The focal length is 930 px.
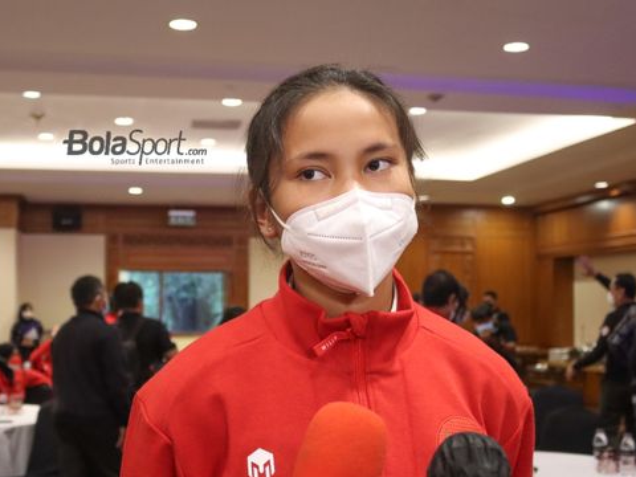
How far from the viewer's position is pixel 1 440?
608cm

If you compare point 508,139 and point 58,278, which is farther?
point 58,278

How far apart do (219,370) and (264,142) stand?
0.29 meters

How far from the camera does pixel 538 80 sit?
23.7 feet

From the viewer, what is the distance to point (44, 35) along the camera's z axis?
5934mm

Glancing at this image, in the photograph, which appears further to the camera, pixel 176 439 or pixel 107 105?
pixel 107 105

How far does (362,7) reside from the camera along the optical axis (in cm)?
541

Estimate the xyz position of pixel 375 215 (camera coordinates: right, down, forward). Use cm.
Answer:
(7, -3, 111)

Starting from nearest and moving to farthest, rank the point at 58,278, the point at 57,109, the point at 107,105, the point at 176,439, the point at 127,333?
the point at 176,439
the point at 107,105
the point at 127,333
the point at 57,109
the point at 58,278

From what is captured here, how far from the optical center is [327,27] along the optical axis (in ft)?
19.0

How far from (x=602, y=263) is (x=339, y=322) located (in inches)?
518

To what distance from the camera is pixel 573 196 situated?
13555mm

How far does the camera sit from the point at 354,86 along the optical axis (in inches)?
46.1

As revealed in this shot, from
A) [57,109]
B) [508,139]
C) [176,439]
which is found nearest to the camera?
[176,439]

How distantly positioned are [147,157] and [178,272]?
12767 millimetres

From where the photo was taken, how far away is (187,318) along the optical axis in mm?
14800

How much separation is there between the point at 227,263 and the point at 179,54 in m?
8.62

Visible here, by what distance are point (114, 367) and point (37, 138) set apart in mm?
5923

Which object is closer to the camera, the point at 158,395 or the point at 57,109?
the point at 158,395

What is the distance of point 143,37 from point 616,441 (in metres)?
3.77

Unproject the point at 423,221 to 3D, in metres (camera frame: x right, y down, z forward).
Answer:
(0.15, -0.02, 1.35)

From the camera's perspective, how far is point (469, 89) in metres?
7.43

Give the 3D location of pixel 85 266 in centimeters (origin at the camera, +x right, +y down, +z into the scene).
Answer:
(-365, 45, 1450)
